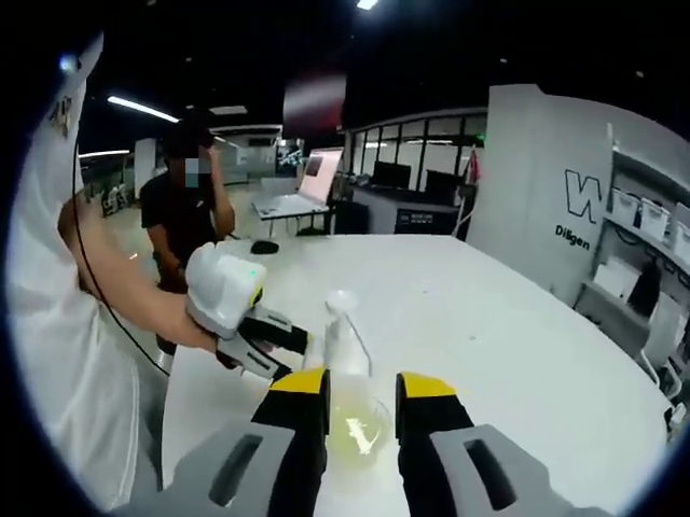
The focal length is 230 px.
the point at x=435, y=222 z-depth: 2.625 m
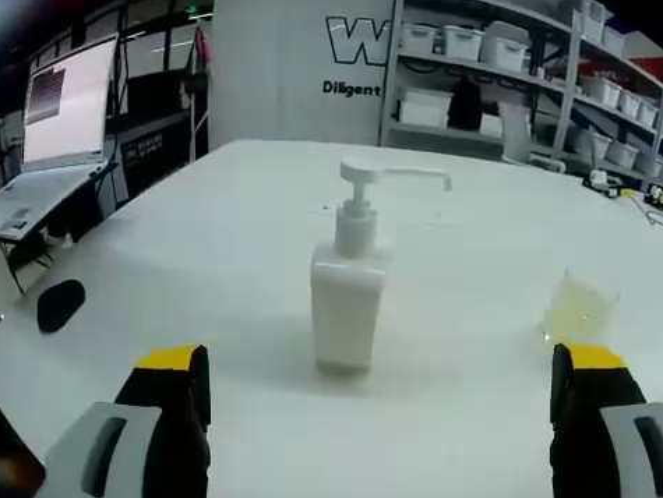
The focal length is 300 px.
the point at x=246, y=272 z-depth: 0.410 m
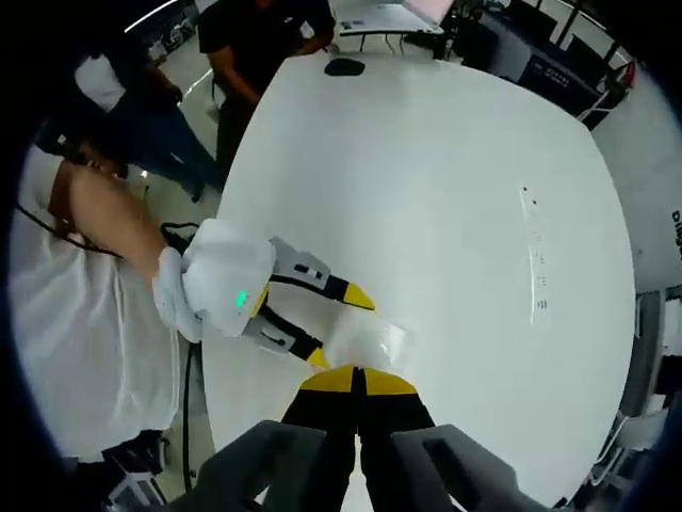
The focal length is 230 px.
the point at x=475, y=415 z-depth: 0.267 m
